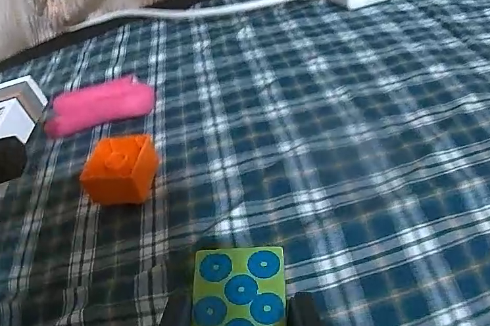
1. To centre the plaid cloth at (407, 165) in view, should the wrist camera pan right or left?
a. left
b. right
b
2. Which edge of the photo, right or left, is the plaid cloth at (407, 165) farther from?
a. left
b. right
a
